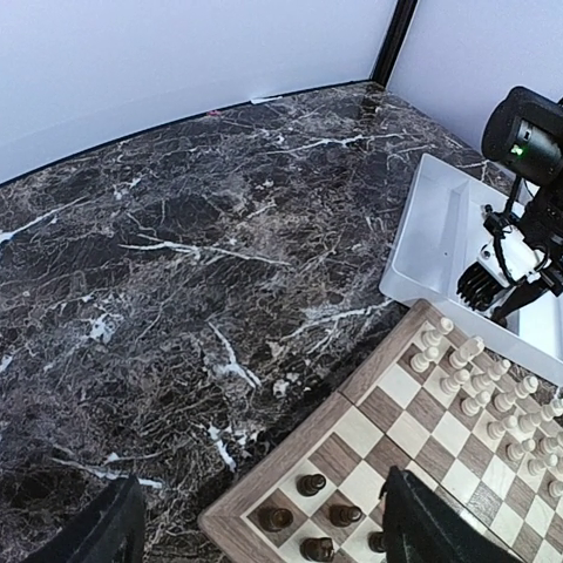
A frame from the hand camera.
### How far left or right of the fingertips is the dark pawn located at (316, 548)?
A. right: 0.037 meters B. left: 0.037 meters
A.

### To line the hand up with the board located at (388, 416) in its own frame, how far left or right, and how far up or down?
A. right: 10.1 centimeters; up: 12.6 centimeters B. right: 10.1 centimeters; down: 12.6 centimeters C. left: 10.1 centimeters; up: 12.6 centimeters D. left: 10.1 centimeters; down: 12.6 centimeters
B.

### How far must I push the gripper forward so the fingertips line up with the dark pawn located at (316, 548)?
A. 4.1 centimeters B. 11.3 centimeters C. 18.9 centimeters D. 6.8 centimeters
D.

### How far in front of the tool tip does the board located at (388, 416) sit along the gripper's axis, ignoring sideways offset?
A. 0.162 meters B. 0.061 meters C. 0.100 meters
A.

